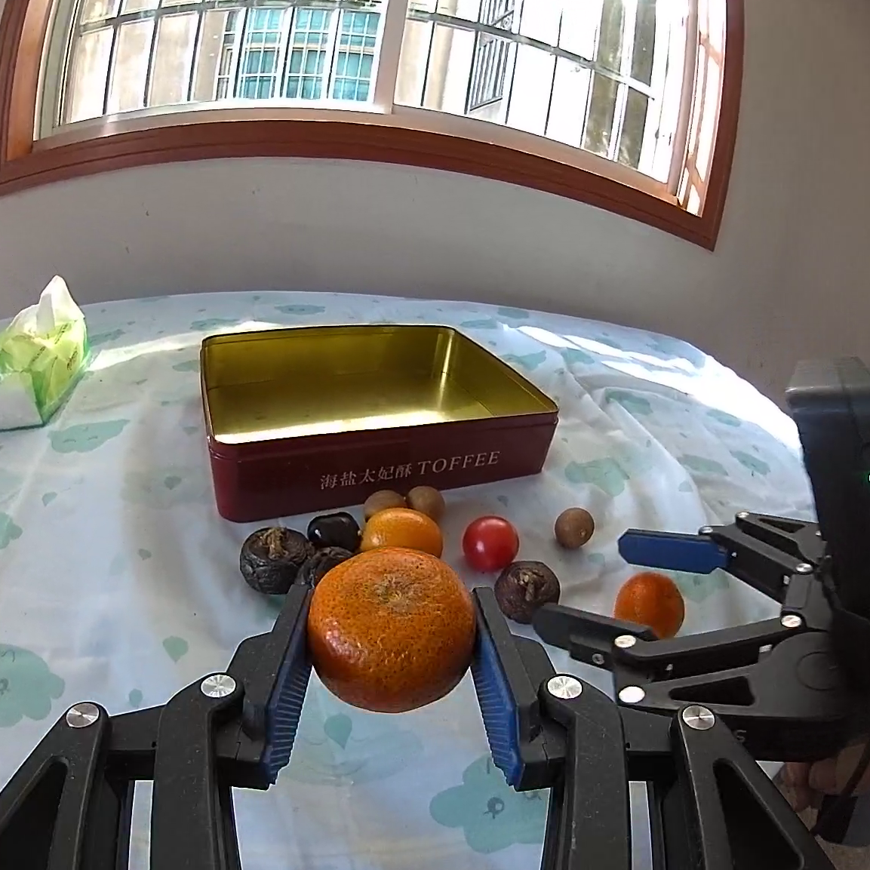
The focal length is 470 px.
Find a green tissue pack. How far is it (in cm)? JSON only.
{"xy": [25, 365], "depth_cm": 28.5}
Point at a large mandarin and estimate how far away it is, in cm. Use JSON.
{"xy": [391, 631], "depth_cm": 9.4}
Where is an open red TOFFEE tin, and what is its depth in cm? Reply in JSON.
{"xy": [379, 412], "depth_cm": 37.8}
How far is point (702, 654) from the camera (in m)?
0.11
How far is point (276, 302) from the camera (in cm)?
60.6
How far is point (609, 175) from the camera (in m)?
0.77
